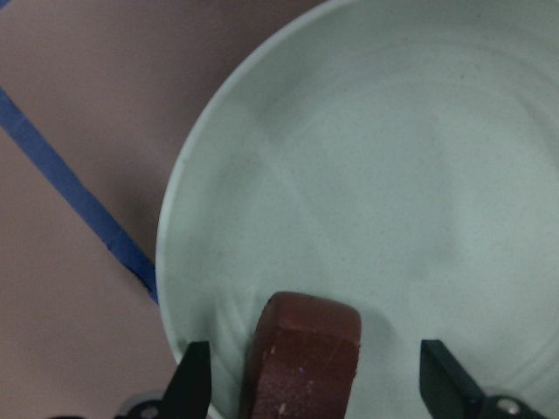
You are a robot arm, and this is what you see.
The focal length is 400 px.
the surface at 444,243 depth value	164 millimetres
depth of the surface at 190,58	148 millimetres
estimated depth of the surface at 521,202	161 millimetres
